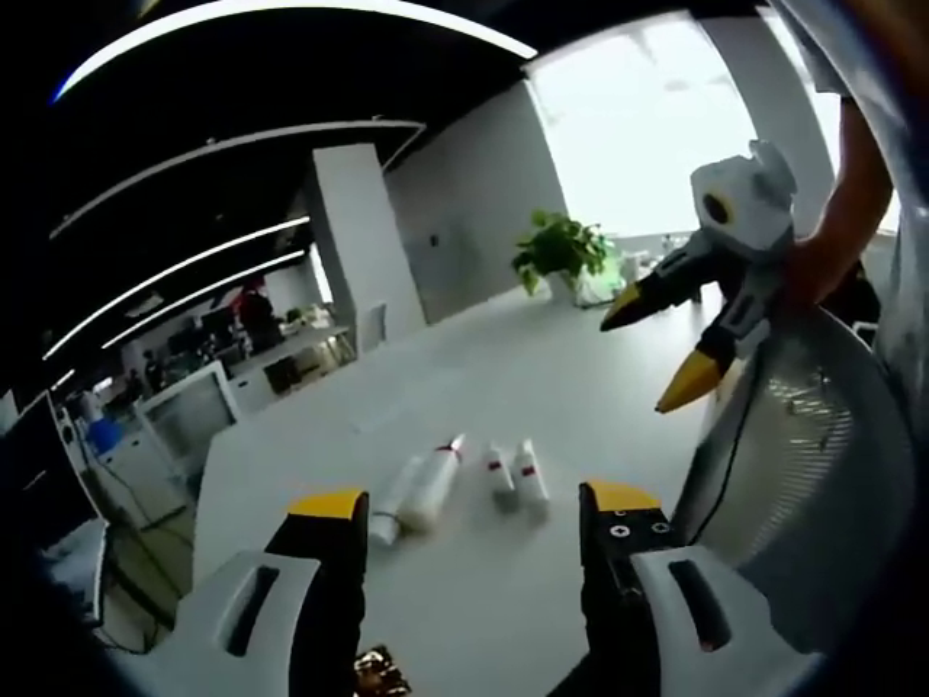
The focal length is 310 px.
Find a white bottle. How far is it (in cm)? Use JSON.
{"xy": [421, 511], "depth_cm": 31.0}
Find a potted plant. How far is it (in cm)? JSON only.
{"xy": [566, 247], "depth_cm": 103.1}
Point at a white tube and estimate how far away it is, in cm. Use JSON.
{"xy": [385, 523], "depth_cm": 30.8}
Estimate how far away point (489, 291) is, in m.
3.288
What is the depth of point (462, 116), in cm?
256.8
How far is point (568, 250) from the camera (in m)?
1.032
